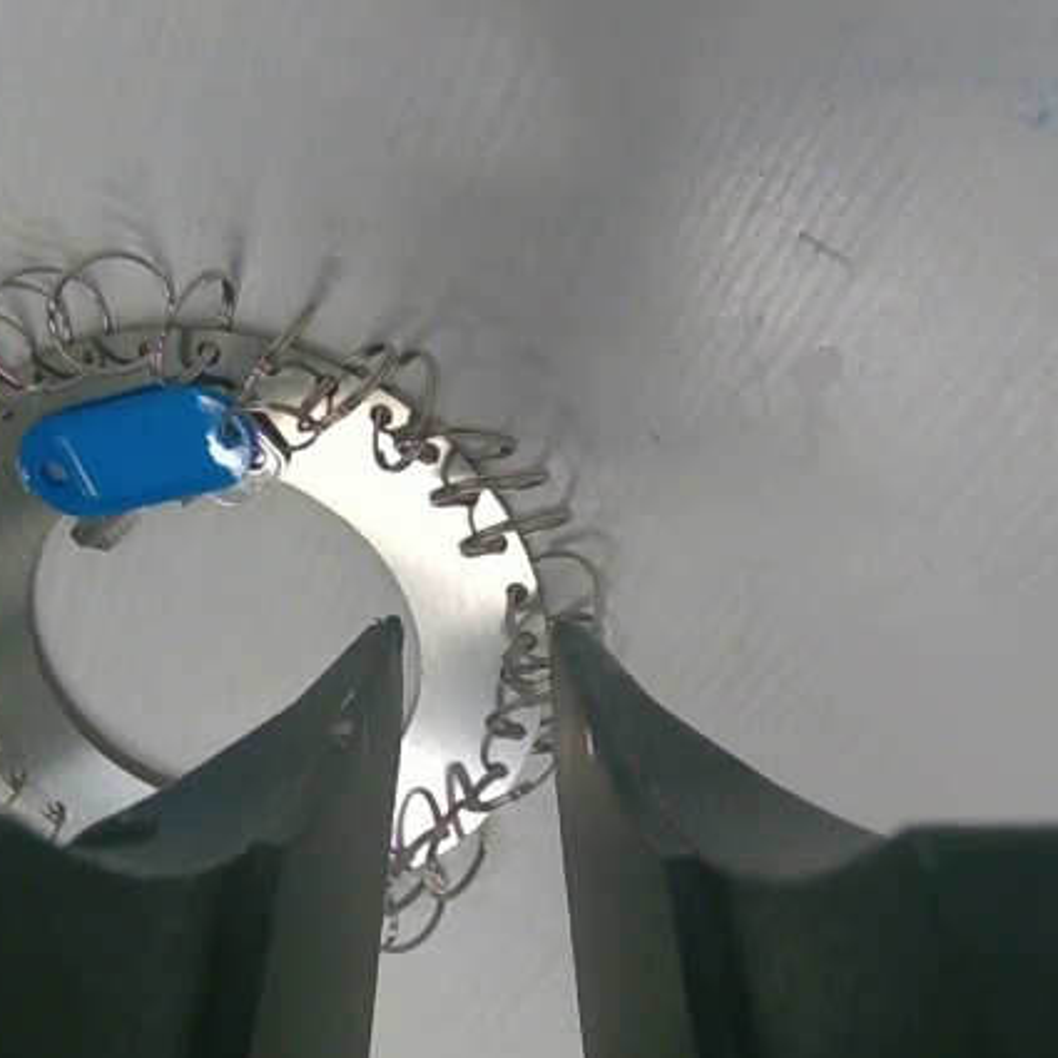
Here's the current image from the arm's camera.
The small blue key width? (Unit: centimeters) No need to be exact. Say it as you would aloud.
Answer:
two centimetres
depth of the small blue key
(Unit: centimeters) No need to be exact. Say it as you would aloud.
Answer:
nineteen centimetres
